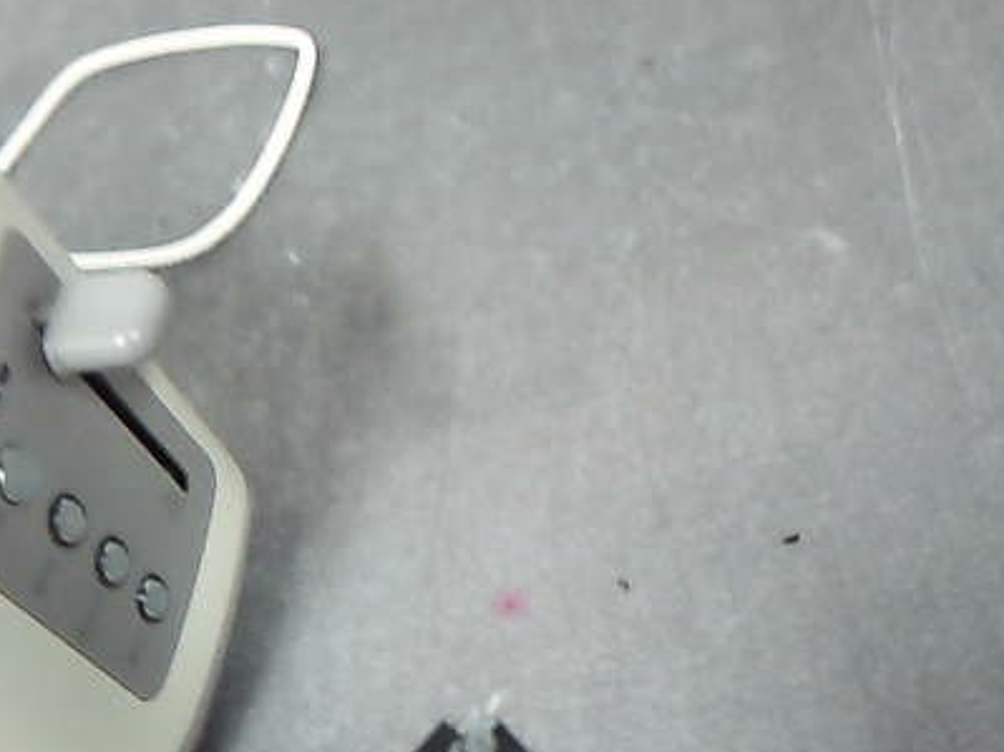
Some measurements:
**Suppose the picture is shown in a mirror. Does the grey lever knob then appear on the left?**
No

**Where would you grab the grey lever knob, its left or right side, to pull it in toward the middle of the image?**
Right

